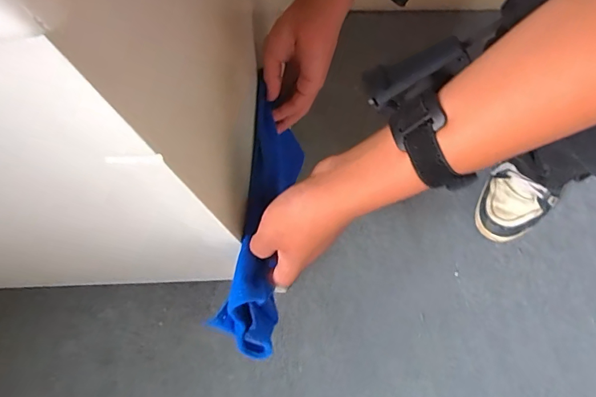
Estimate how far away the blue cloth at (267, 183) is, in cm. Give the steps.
Opposite edges: (263, 80), (216, 330)
True size: about 25.1 cm
Apparent size = sqrt((263 - 216)^2 + (330 - 80)^2) = 254 px
Focal length: about 430 px
Depth = focal length * true size / apparent size = 430 * 25.1 / 254 = 42.5 cm
